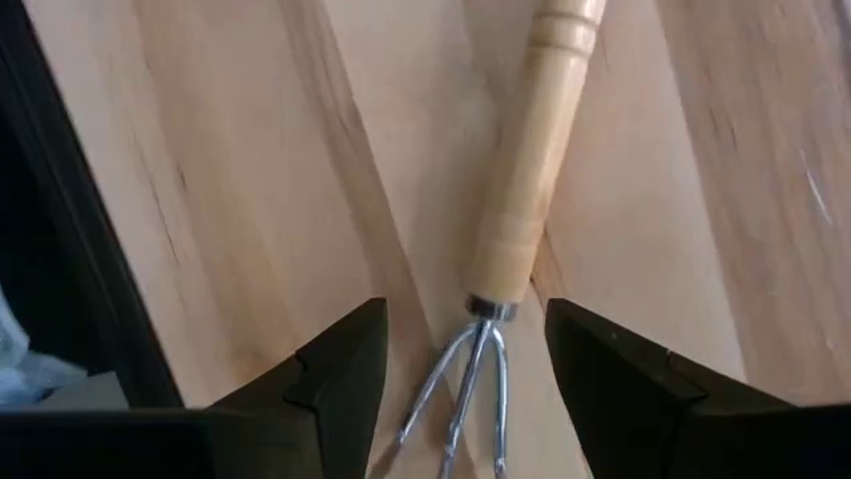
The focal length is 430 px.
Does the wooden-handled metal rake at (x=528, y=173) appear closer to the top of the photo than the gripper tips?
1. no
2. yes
2.
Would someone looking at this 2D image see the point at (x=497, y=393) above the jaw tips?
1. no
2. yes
1.
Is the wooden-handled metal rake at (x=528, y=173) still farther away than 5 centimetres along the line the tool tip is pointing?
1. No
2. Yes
1.
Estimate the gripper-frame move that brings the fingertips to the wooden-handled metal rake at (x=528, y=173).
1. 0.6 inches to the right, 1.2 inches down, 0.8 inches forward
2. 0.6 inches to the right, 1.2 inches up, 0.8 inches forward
2.
